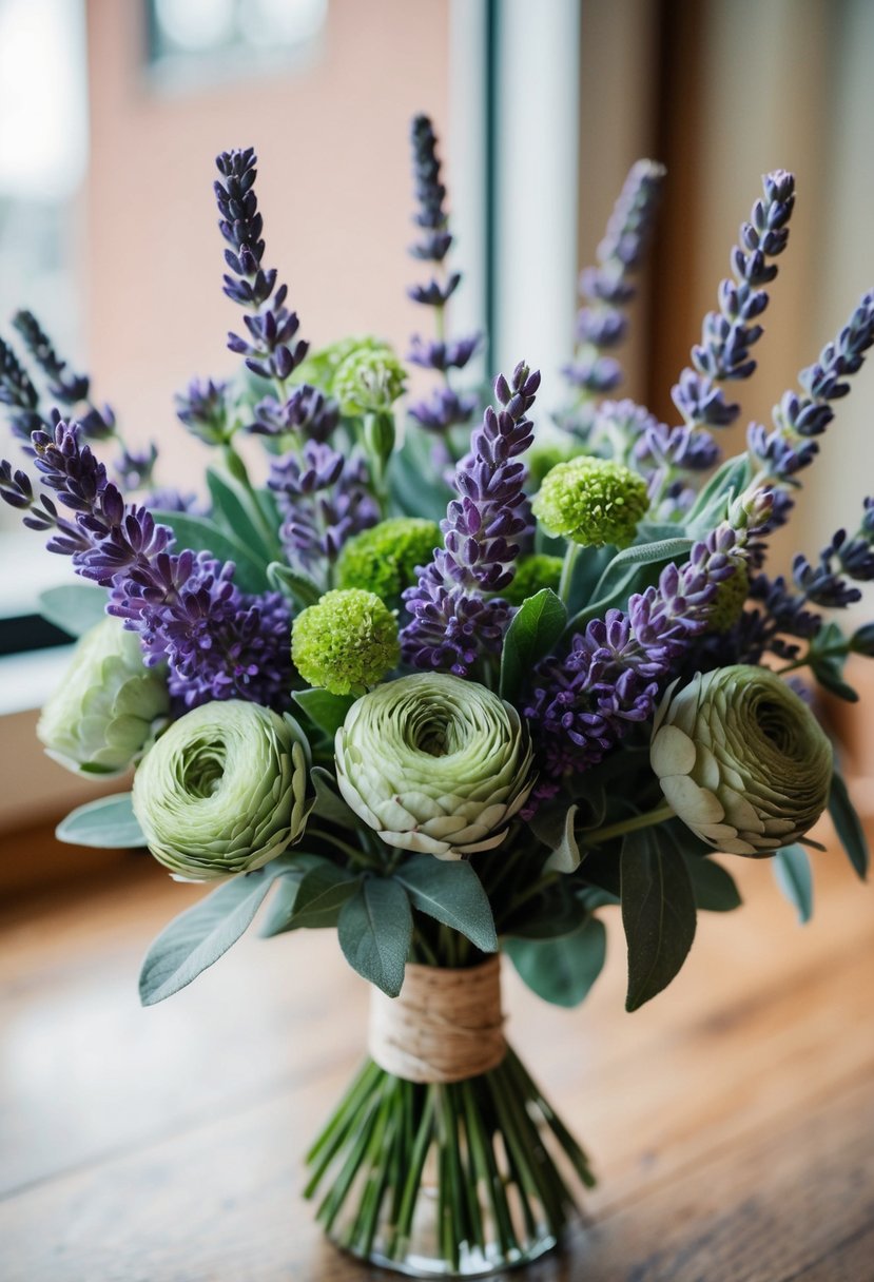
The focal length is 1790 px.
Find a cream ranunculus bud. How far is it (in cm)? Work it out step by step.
Location: (433, 763)
Endpoints: (341, 727), (523, 799)
Size in pixels = √((523 − 341)² + (799 − 727)²) = 196 px
Physical size ≈ 5.1 cm
Distance from the camera = focal length × physical size / size in pixels = 1790 × 5.1 / 196 = 46.6 cm
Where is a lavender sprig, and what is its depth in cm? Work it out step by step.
Location: (435, 290)
Endpoints: (423, 116), (446, 431)
Size in pixels = √((446 − 423)² + (431 − 116)²) = 316 px
Physical size ≈ 9.9 cm
Distance from the camera = focal length × physical size / size in pixels = 1790 × 9.9 / 316 = 56.1 cm
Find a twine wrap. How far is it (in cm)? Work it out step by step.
Location: (440, 1023)
Endpoints: (370, 1051), (500, 998)
Size in pixels = √((500 − 370)² + (1051 − 998)²) = 140 px
Physical size ≈ 4.4 cm
Distance from the camera = focal length × physical size / size in pixels = 1790 × 4.4 / 140 = 56.3 cm
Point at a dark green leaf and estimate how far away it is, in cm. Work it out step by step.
Location: (654, 913)
Endpoints: (654, 831), (654, 996)
Size in pixels = 996 − 831 = 165 px
Physical size ≈ 4.7 cm
Distance from the camera = focal length × physical size / size in pixels = 1790 × 4.7 / 165 = 51.0 cm
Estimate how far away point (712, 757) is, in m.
0.478
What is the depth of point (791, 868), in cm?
58.5
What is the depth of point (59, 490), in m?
0.460
